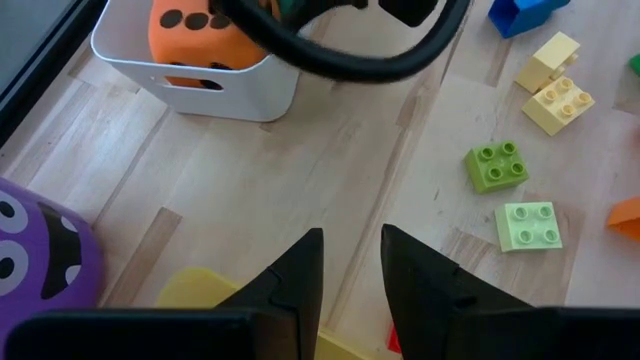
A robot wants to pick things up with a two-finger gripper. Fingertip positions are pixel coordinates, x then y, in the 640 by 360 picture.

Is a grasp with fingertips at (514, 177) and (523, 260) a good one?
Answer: No

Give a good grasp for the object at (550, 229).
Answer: [[483, 229], [560, 227]]

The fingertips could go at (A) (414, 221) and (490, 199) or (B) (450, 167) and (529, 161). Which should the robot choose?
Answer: B

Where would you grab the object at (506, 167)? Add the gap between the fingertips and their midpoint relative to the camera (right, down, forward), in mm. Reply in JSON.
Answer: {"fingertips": [[457, 177], [527, 162]], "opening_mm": 54, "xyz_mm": [129, -10, 246]}

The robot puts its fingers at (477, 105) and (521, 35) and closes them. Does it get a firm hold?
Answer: No

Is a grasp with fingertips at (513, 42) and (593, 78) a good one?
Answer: Yes

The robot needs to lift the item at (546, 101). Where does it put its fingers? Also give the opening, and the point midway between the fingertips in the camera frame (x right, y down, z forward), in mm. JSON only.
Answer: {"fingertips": [[509, 64], [595, 121]], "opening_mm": 77, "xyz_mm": [183, -74, 258]}

